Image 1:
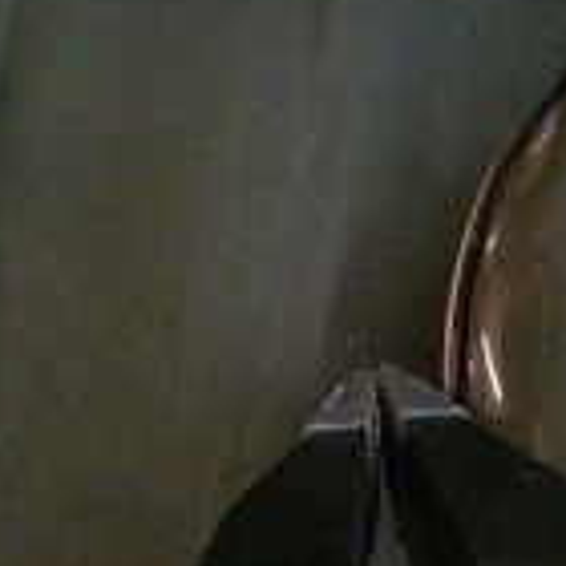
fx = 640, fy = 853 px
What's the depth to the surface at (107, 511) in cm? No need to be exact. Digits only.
20

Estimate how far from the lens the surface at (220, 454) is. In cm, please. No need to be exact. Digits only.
20

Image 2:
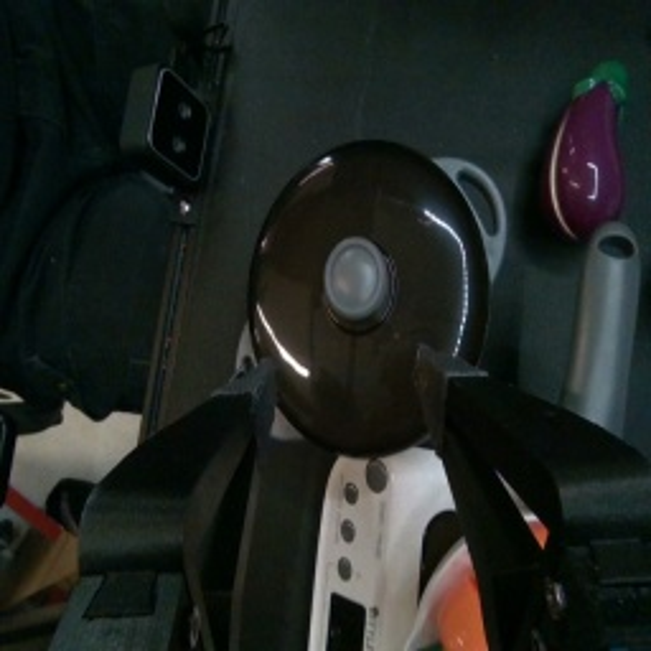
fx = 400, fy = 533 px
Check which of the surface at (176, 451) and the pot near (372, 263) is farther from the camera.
pot near (372, 263)

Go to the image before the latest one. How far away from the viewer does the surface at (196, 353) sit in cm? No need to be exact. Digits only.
20

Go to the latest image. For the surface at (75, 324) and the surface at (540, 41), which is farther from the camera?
surface at (75, 324)

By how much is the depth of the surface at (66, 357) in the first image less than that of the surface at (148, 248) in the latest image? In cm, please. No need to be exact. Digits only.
24

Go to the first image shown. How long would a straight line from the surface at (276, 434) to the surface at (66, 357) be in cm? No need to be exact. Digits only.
7

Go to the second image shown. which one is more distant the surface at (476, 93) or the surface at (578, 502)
surface at (476, 93)

